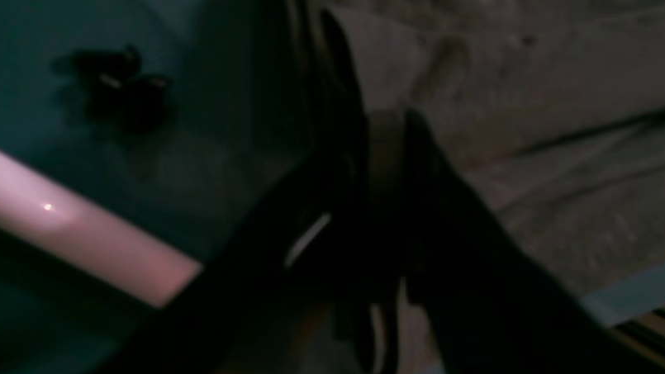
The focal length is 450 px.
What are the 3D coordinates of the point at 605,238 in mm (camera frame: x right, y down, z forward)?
(120, 23, 185)

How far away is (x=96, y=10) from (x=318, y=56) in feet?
0.206

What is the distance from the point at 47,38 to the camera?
13.1 centimetres

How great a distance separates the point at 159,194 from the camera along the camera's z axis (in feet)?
0.481

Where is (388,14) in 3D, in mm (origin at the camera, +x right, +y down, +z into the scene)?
(19, -56, 144)

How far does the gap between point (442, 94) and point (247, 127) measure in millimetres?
66

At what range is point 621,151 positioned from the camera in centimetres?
18.0

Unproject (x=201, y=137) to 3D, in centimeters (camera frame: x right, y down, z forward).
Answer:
(-4.0, -1.6, 14.6)

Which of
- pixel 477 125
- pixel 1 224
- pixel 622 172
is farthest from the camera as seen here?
pixel 622 172

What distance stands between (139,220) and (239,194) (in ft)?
0.101

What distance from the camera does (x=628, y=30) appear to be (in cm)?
16.8

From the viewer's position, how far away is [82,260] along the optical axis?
13.4 cm

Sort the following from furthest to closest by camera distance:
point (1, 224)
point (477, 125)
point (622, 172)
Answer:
point (622, 172) > point (477, 125) > point (1, 224)

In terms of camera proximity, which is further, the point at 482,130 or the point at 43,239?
the point at 482,130

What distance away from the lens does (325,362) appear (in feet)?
0.565

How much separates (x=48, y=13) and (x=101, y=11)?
1.3cm

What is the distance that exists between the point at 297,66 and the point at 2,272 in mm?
105

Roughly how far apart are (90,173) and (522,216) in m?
0.152

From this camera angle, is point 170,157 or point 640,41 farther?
point 640,41

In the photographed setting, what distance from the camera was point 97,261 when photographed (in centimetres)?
13.5

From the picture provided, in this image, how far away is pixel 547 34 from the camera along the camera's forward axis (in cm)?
16.0

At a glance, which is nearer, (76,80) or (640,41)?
(76,80)

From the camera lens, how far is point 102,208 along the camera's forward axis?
144mm
